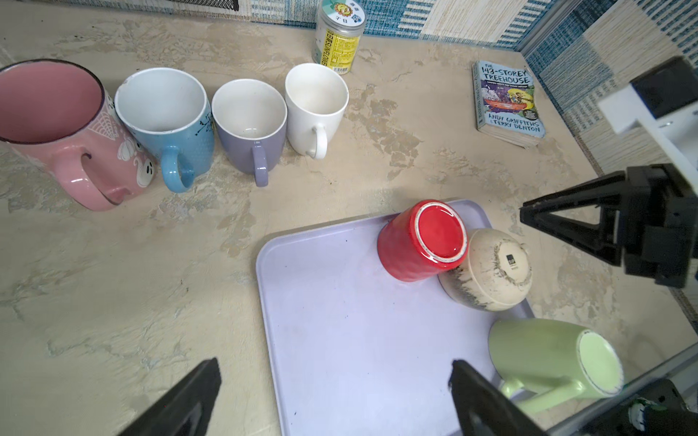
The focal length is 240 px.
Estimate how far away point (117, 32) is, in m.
0.393
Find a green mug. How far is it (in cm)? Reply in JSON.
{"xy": [548, 355], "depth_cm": 27.2}
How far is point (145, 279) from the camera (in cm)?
27.6
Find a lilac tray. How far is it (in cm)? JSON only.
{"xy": [340, 340], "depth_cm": 29.8}
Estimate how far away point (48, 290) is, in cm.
25.2
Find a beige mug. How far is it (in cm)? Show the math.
Position in the image: (491, 269)
Opposite edges: (468, 306), (514, 239)
Size in the image = √((514 - 468)² + (306 - 239)²) = 81 px
Physical size ≈ 9.8 cm
Depth = focal length × physical size / size in the image = 240 × 9.8 / 81 = 29.0 cm
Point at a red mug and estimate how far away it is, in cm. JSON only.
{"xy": [422, 242], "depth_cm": 27.9}
